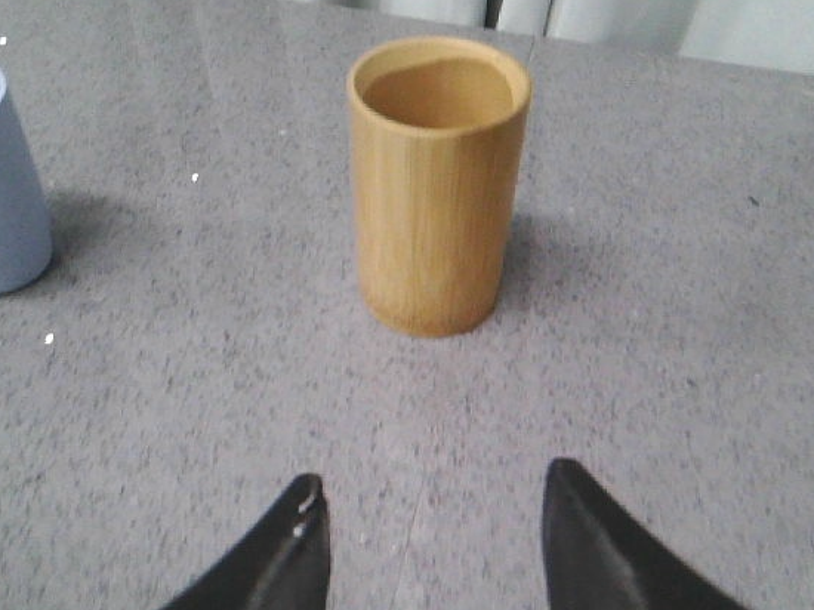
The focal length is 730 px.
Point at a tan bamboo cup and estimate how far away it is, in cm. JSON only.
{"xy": [440, 105], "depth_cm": 35.6}
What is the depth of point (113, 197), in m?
0.450
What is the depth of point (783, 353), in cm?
39.2
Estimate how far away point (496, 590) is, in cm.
29.7
